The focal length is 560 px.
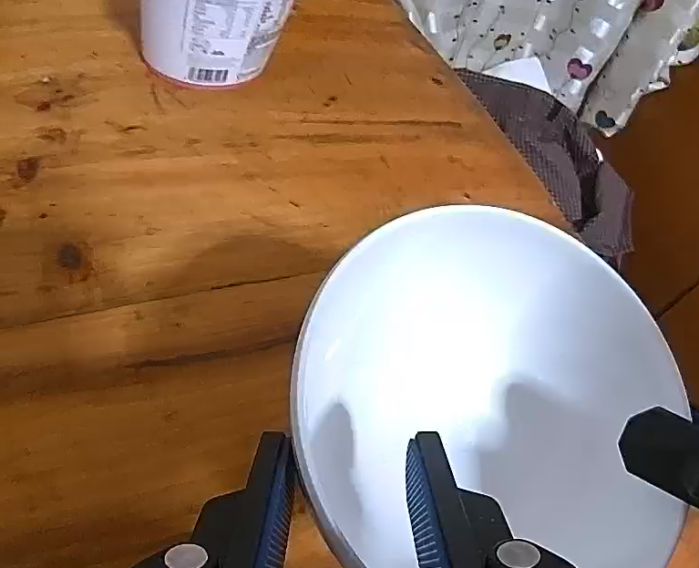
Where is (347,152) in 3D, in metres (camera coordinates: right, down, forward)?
(-0.001, -0.082, 0.343)

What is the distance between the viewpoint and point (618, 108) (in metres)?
0.841

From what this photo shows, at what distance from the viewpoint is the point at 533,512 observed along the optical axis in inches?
5.77

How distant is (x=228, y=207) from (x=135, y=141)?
0.231 feet

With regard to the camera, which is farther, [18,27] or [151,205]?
[18,27]

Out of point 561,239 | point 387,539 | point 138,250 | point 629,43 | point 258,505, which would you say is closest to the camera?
point 258,505

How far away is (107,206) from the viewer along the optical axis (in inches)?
10.28

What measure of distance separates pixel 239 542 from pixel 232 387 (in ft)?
0.495

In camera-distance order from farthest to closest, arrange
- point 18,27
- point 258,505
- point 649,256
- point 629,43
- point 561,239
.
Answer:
1. point 649,256
2. point 629,43
3. point 18,27
4. point 561,239
5. point 258,505

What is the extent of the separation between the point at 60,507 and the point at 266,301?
0.132 m

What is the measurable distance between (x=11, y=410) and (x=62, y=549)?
5.9 centimetres

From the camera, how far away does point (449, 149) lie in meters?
0.383

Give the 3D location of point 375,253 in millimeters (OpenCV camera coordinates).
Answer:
(6, -8, 135)

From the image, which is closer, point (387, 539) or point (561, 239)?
point (387, 539)

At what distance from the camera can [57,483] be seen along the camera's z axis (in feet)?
0.595

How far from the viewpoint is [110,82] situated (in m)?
0.315

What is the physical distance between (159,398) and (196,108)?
0.189m

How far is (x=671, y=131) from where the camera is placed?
0.840m

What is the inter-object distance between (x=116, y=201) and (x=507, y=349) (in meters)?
0.203

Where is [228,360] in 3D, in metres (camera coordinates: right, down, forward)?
(-0.052, 0.033, 0.237)

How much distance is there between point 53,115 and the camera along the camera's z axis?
0.284 meters

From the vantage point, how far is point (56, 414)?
0.644 feet
